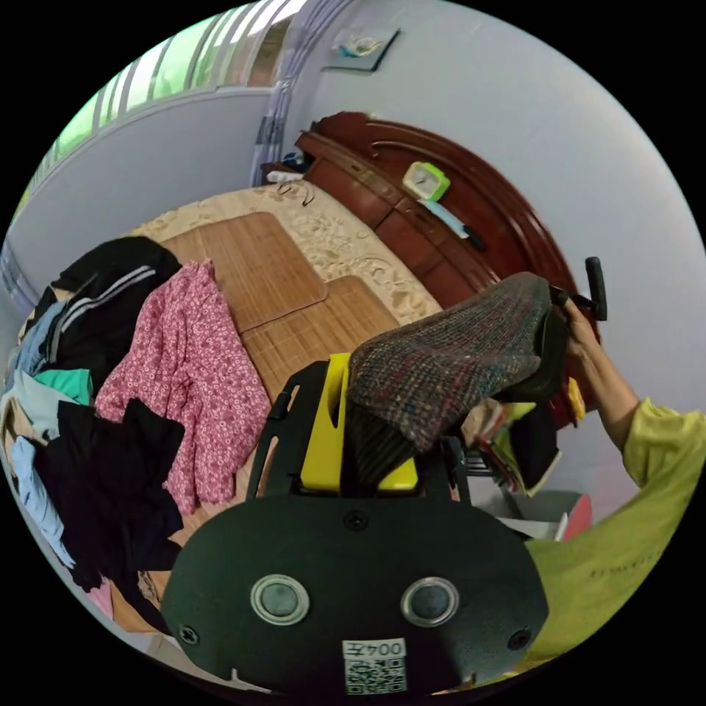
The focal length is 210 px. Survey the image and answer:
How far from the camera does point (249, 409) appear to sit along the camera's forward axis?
41.2 cm

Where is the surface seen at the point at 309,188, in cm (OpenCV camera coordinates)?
(-28.7, -110.5, 105.4)

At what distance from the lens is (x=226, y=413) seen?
0.381m

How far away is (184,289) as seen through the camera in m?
0.416

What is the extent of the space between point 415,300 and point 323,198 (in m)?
0.863

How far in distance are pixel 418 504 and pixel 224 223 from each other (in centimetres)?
118.7

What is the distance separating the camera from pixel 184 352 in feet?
1.346

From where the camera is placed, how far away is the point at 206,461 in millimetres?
363

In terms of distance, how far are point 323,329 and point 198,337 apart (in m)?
0.356

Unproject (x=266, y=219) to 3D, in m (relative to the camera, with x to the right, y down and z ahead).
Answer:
(-0.434, -0.692, 0.834)

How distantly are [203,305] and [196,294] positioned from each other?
4.0 cm

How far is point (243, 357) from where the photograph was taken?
45.5cm

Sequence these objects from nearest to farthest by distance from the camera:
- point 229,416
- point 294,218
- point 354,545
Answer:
point 354,545 < point 229,416 < point 294,218

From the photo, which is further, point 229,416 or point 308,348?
point 308,348

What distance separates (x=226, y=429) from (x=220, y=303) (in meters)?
0.306

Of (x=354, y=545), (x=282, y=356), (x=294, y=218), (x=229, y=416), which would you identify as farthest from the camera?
(x=294, y=218)

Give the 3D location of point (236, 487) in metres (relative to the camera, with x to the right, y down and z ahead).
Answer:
(-0.272, 0.294, 0.378)

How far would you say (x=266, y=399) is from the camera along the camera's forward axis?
44.5 cm

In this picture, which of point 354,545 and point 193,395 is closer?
point 354,545

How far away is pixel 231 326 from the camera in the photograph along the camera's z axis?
459mm

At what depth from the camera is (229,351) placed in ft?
1.442

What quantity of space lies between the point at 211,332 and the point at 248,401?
19.3 centimetres

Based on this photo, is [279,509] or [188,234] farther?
[188,234]
